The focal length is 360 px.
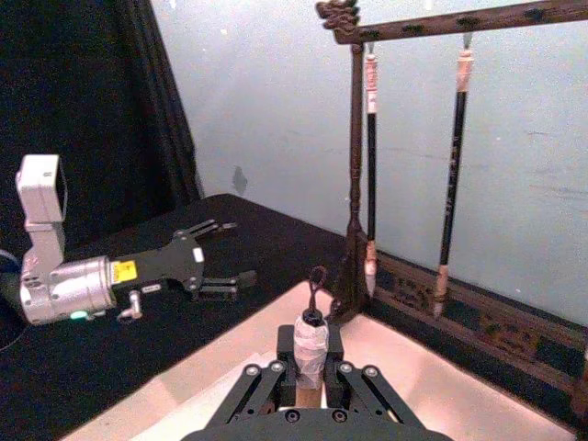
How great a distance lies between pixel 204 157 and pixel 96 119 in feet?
0.892

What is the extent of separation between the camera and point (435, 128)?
0.476m

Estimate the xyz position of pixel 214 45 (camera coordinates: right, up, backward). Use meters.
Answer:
(-0.162, 0.367, -0.753)

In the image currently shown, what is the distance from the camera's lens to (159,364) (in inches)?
17.81

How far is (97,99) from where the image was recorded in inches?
33.99

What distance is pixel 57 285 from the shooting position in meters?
0.347

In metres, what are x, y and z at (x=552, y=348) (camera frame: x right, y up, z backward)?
(0.277, -0.136, -0.381)

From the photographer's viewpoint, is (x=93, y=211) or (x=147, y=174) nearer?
(x=93, y=211)

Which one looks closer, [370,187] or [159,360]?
[370,187]

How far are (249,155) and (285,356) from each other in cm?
71.3

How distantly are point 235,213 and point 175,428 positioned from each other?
0.516m

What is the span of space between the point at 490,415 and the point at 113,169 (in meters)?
0.934

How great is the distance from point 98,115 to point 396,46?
28.70 inches

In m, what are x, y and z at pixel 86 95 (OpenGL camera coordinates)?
(-0.483, 0.297, -0.845)

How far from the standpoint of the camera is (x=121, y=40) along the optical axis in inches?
33.89

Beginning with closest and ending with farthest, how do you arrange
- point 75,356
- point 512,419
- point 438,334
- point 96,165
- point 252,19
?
point 512,419 → point 438,334 → point 75,356 → point 252,19 → point 96,165

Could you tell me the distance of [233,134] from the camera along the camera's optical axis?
83.2 centimetres

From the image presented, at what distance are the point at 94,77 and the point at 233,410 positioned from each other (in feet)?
3.105

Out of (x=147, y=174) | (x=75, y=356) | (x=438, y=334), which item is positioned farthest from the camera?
(x=147, y=174)

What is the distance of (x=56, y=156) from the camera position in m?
0.284

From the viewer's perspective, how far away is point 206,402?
1.282 feet

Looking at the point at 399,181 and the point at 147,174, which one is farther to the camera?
the point at 147,174

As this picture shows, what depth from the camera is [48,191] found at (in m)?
0.268
